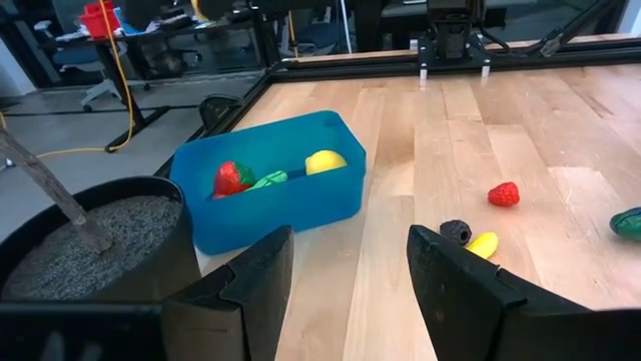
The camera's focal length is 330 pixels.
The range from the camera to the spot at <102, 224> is 0.23 meters.
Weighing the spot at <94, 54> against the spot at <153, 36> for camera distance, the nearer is the spot at <153, 36>.
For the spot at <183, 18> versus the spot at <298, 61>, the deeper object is the spot at <183, 18>.
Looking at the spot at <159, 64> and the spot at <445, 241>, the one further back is the spot at <159, 64>.
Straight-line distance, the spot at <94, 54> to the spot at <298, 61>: 3.30 meters.
